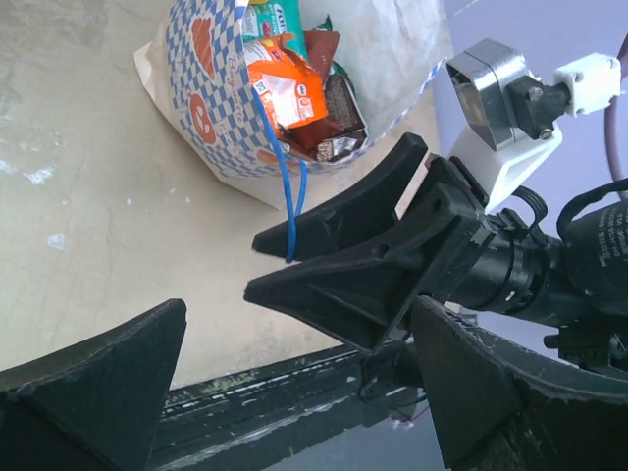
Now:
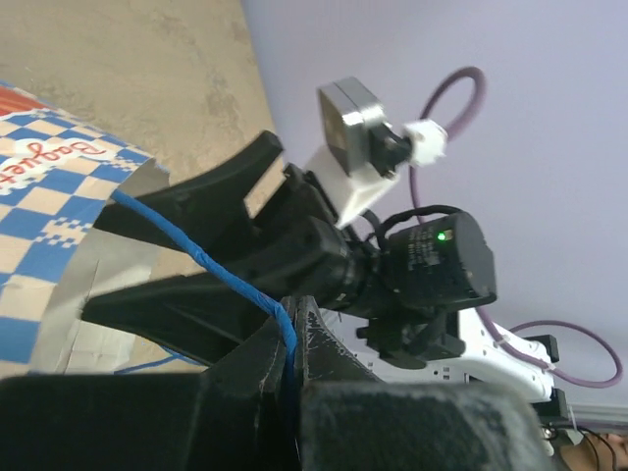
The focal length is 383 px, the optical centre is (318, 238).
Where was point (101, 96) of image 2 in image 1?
hidden
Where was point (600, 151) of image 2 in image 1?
out of view
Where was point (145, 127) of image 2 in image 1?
hidden
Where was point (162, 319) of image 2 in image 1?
moved
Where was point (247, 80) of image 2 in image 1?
[425, 117]
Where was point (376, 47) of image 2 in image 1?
hidden
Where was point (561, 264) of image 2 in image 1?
out of view
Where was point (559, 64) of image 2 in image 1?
out of view
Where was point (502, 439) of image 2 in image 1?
on the gripper
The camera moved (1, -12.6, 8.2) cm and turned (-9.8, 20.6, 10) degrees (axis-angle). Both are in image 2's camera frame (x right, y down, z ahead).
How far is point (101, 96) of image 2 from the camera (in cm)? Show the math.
Match in image 1: hidden, so can't triangulate
Depth ≈ 48.7 cm
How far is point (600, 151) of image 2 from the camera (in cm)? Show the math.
Match in image 1: out of view, so can't triangulate
Depth ≈ 59.1 cm
